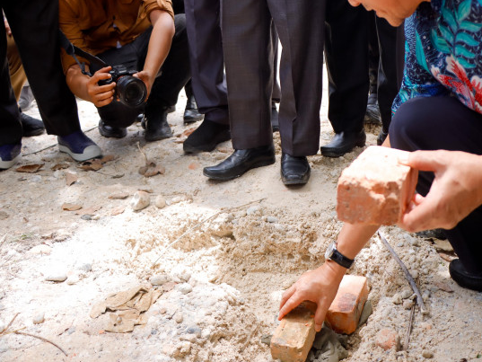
Query: Could you tell me whether the black dress shoe at pixel x=241, y=163 would fit into a gap 0.04 m wide? (yes/no)
Result: no
Query: Estimate the black dslr camera at pixel x=127, y=86's real width, not how big it looks in the image. Report lengths in metres.
Result: 0.14 m
Query: Can you tell how far the black trousers at pixel x=355, y=61 is from the camera? Report lengths in metres.
Result: 2.84 m
